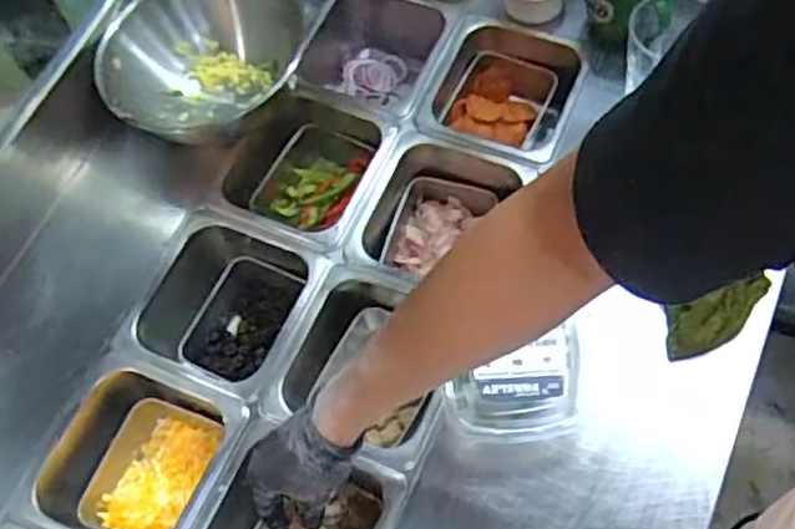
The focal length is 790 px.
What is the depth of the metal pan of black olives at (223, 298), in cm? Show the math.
Edge pixels: (265, 241), (198, 377)
True size ≈ 15.7 cm
Size in the image = sqrt((265 - 198)^2 + (377 - 241)^2) = 152 px
Depth = focal length * true size / size in the image = 790 * 15.7 / 152 = 81.6 cm
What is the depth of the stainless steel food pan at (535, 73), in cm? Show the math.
Edge pixels: (439, 63), (571, 108)
True size ≈ 15.9 cm
Size in the image = sqrt((571 - 439)^2 + (108 - 63)^2) = 139 px
Depth = focal length * true size / size in the image = 790 * 15.9 / 139 = 90.4 cm
